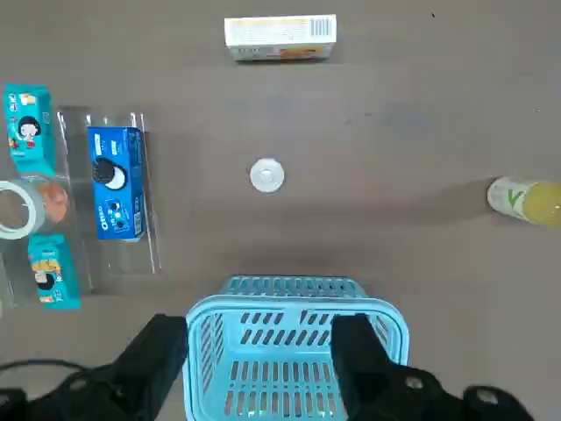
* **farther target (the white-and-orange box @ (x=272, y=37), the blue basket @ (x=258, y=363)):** blue basket
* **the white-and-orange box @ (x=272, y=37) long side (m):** 0.16
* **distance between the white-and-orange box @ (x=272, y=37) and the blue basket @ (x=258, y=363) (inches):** 22
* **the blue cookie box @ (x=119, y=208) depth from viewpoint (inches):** 21
